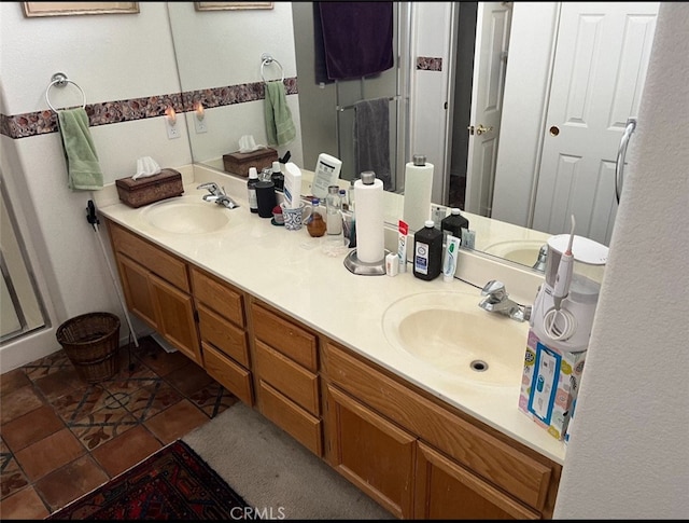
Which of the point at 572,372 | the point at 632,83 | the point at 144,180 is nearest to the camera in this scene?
the point at 572,372

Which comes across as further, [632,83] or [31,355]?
[31,355]

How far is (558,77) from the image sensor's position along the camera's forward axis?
4.10ft

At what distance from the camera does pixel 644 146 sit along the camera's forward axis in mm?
581

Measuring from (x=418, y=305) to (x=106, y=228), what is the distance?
166cm

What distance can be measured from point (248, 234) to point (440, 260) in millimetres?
799

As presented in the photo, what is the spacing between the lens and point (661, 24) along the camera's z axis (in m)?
0.54

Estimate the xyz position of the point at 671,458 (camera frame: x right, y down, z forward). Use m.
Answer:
(0.43, 0.26, 0.67)

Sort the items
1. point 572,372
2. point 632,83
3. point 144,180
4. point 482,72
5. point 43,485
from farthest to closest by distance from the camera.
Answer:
point 144,180, point 43,485, point 482,72, point 632,83, point 572,372

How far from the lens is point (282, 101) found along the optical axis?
207 cm

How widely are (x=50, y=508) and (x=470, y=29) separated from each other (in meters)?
2.00

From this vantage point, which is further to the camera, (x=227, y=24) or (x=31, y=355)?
(x=31, y=355)

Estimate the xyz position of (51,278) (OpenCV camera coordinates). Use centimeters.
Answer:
(-137, 8, 238)

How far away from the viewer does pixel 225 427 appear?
80.6 inches

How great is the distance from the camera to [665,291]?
61 cm

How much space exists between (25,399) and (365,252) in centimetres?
173

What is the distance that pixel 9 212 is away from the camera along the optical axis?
227 cm

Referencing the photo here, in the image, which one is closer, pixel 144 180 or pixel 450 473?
pixel 450 473

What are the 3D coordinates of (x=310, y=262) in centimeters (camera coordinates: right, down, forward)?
(-12, 0, 173)

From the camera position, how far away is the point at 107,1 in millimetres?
366

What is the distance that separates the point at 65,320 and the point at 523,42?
231 cm

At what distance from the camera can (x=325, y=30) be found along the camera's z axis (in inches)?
67.7

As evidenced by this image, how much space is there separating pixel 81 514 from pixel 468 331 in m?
1.39
